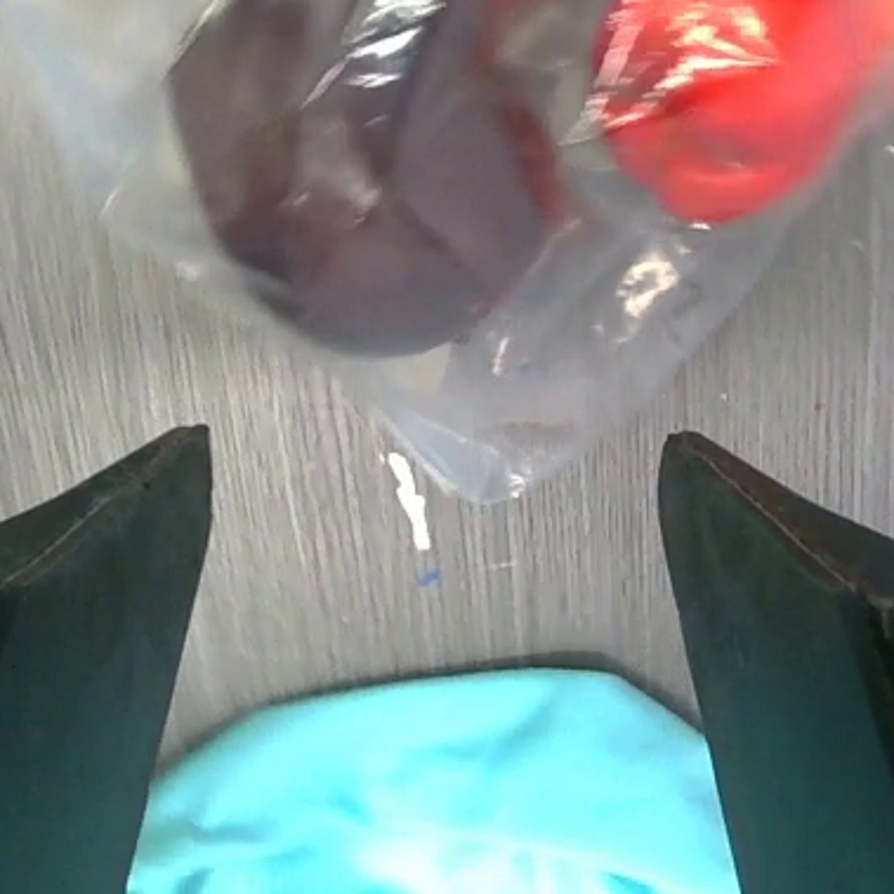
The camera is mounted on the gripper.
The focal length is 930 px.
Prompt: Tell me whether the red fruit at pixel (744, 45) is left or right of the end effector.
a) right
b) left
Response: a

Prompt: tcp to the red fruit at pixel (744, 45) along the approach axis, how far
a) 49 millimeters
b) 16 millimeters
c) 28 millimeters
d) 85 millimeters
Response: d

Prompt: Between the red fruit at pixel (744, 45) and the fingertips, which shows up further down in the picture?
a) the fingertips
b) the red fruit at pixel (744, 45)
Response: a

